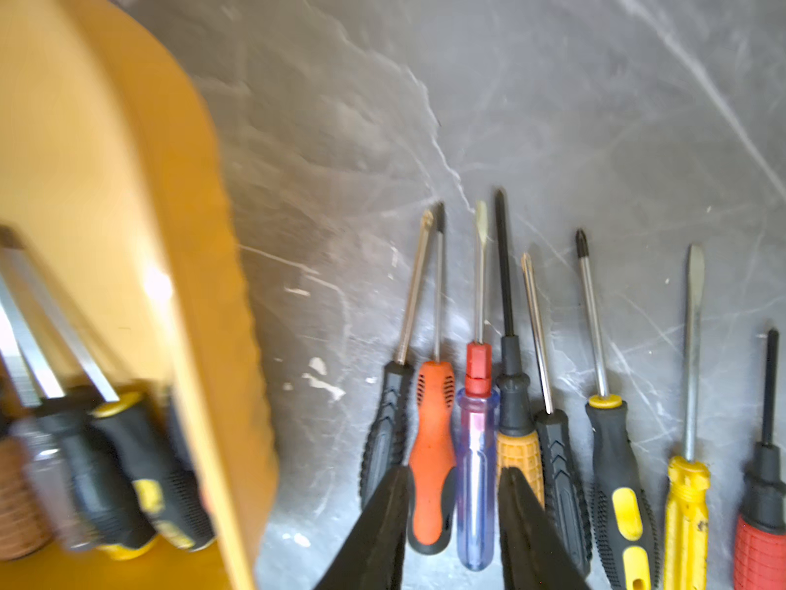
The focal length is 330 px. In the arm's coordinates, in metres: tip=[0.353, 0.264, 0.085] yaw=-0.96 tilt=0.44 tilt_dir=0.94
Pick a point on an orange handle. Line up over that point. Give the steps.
Orange handle: pixel (433, 460)
Where the gripper would land: (463, 404)
Error right in the picture ≈ -0.014 m
Error up in the picture ≈ -0.025 m
Picture right, in the arm's axes = (cos(yaw), sin(yaw)) = (cos(-0.96), sin(-0.96)) = (0.574, -0.819)
Picture up, in the arm's axes = (-sin(yaw), cos(yaw)) = (0.819, 0.574)
Move = error right × picture right + error up × picture up = -0.014 × (0.574, -0.819) + (-0.025) × (0.819, 0.574) = (-0.029, -0.003) m
Goal = tip + move = (0.353, 0.264) + (-0.029, -0.003) = (0.324, 0.261) m
Distance to move = √((-0.029)² + (-0.003)²) = 0.029 m
Lined up already (within 0.02 m)? 0.029 ≥ 0.02, so no
